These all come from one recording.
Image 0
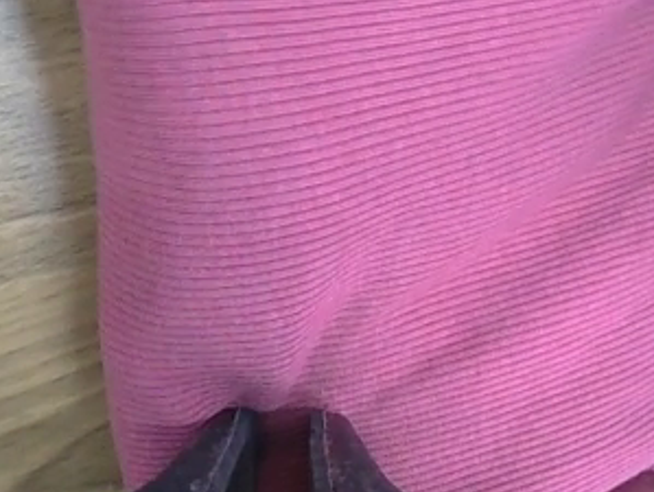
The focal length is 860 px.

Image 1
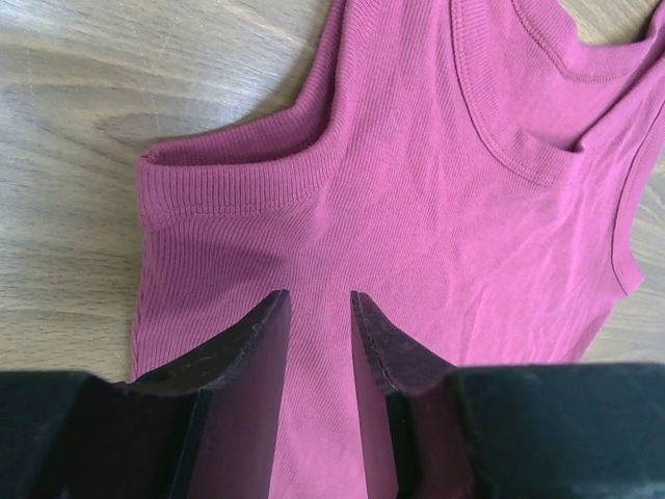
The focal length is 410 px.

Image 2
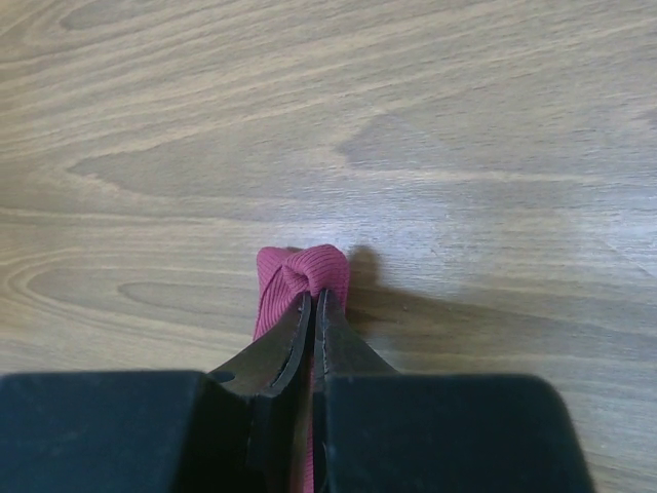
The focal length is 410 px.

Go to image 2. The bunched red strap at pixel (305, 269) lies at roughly 147 mm from the camera.
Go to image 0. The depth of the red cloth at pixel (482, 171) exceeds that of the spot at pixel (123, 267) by 26 mm.
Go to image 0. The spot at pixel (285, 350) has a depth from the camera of 140 mm.
